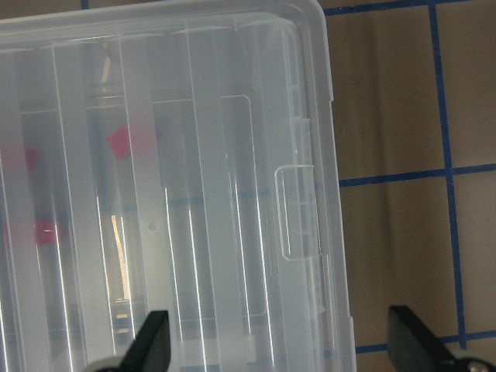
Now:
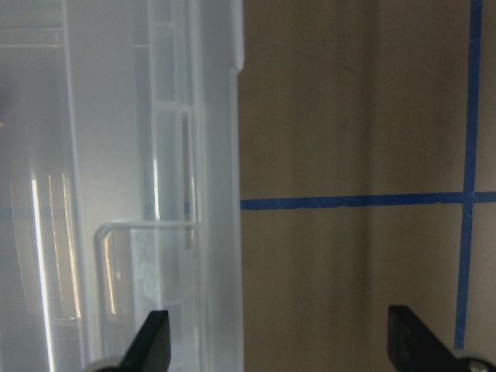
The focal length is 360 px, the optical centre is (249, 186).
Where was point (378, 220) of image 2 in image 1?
[392, 191]
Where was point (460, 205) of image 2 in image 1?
[444, 177]
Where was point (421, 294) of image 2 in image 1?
[427, 238]
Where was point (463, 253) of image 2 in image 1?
[450, 209]
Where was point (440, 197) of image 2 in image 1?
[430, 173]
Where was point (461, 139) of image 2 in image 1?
[439, 136]
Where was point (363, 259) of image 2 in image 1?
[386, 217]
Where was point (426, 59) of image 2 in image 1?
[410, 89]
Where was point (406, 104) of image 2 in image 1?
[401, 117]
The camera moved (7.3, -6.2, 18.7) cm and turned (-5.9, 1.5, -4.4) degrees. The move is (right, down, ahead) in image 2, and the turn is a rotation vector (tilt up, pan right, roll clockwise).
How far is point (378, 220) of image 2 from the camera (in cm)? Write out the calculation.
In image 1: (392, 191)
Lens distortion: small
Without the rotation = (392, 191) rotated by (5.9, -1.5, 4.4) degrees = (382, 165)
Disparity in y = 165 - 220 = -55 px
Pixels from centre = 165 - 186 = -21 px
Depth = (focal length × move down - pixels from centre × move ahead) / disparity = (360 × (-6.2) - (-21) × 18.7) / (-55) = (-2232 - (-392.7)) / (-55) = -1839.3 / (-55) = 33.4 cm
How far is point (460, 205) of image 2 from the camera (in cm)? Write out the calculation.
In image 1: (444, 177)
Lens distortion: small
Without the rotation = (444, 177) rotated by (5.9, -1.5, 4.4) degrees = (435, 155)
Disparity in y = 155 - 205 = -50 px
Pixels from centre = 155 - 186 = -31 px
Depth = (focal length × move down - pixels from centre × move ahead) / disparity = (360 × (-6.2) - (-31) × 18.7) / (-50) = (-2232 - (-579.7)) / (-50) = -1652.3 / (-50) = 33.0 cm
